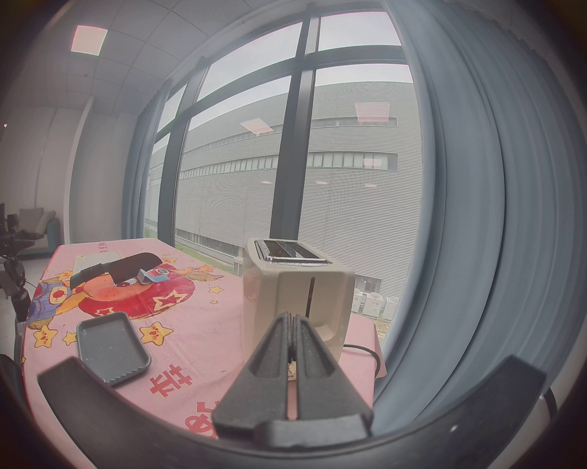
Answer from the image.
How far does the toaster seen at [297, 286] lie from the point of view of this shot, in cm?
Close to 15.3 centimeters.

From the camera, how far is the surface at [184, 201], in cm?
About 134.3 centimeters.

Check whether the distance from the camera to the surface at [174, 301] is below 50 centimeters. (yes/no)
yes

